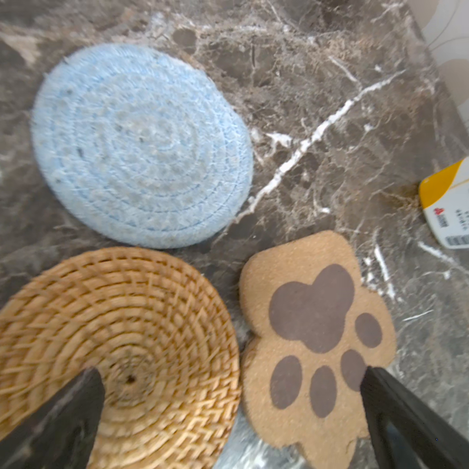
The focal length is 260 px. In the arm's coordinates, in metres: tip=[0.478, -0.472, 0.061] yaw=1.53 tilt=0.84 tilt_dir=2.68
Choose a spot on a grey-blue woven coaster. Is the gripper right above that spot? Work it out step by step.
Grey-blue woven coaster: at (141, 145)
Spot straight below the gripper: (201, 371)
Gap right in the image ≈ -0.036 m
Gap up in the image ≈ 0.100 m
Image right, in the arm's axes = (cos(yaw), sin(yaw)) = (cos(1.53), sin(1.53)) = (0.041, 0.999)
Image up, in the arm's axes = (-sin(yaw), cos(yaw)) = (-0.999, 0.041)
Move = gap right × image right + gap up × image up = -0.036 × (0.041, 0.999) + 0.100 × (-0.999, 0.041) = (-0.101, -0.032) m
Target = tip + move = (0.478, -0.472) + (-0.101, -0.032) = (0.377, -0.504) m
Distance to move = √((-0.101)² + (-0.032)²) = 0.106 m
Lined up (within 0.02 m)? 0.106 ≥ 0.02, so no
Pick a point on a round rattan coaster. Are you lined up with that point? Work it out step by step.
Round rattan coaster: at (104, 332)
Spot straight below the gripper: (201, 371)
Gap right in the image ≈ -0.043 m
Gap up in the image ≈ 0.017 m
Image right, in the arm's axes = (cos(yaw), sin(yaw)) = (cos(1.53), sin(1.53)) = (0.041, 0.999)
Image up, in the arm's axes = (-sin(yaw), cos(yaw)) = (-0.999, 0.041)
Move = gap right × image right + gap up × image up = -0.043 × (0.041, 0.999) + 0.017 × (-0.999, 0.041) = (-0.019, -0.042) m
Target = tip + move = (0.478, -0.472) + (-0.019, -0.042) = (0.459, -0.514) m
Distance to move = √((-0.019)² + (-0.042)²) = 0.046 m
Lined up (within 0.02 m)? 0.046 ≥ 0.02, so no
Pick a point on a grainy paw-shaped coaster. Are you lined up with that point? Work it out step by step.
Grainy paw-shaped coaster: at (315, 324)
Spot straight below the gripper: (201, 371)
Gap right in the image ≈ 0.070 m
Gap up in the image ≈ 0.018 m
Image right, in the arm's axes = (cos(yaw), sin(yaw)) = (cos(1.53), sin(1.53)) = (0.041, 0.999)
Image up, in the arm's axes = (-sin(yaw), cos(yaw)) = (-0.999, 0.041)
Move = gap right × image right + gap up × image up = 0.070 × (0.041, 0.999) + 0.018 × (-0.999, 0.041) = (-0.015, 0.071) m
Target = tip + move = (0.478, -0.472) + (-0.015, 0.071) = (0.463, -0.401) m
Distance to move = √((-0.015)² + 0.071²) = 0.073 m
Lined up (within 0.02 m)? 0.073 ≥ 0.02, so no
